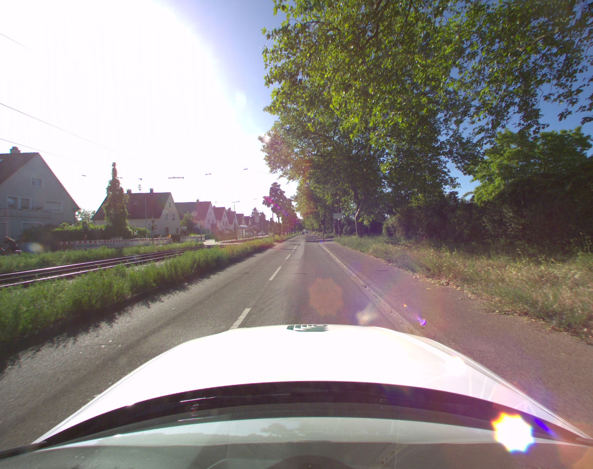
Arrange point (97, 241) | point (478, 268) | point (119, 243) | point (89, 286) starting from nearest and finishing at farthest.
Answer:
1. point (89, 286)
2. point (478, 268)
3. point (97, 241)
4. point (119, 243)

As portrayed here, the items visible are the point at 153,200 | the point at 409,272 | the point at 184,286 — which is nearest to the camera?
the point at 184,286

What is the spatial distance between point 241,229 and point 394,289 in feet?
168

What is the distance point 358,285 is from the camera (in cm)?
696

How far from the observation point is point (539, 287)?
3716mm

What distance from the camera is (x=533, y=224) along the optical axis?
10.7 metres

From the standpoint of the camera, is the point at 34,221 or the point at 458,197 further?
the point at 34,221

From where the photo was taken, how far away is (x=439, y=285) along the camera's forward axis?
6.03 metres

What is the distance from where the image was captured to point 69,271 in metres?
11.5

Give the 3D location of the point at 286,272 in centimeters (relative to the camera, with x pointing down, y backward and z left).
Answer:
(141, -936, 36)

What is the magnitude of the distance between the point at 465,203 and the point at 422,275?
1418cm

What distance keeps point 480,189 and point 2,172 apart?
2327 inches

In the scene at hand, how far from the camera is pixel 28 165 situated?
92.9 ft

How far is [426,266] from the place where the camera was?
716 cm

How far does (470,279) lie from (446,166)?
12033mm

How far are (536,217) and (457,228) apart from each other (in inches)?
227

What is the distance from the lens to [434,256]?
769cm

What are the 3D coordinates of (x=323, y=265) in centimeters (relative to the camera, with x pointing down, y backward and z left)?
(136, -1098, -120)

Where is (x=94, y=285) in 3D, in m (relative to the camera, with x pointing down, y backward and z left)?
(1.07, -5.46, 4.28)

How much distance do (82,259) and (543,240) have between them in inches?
935

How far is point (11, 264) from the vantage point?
446 inches

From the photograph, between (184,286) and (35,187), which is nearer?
(184,286)

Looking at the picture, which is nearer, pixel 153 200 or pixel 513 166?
pixel 513 166
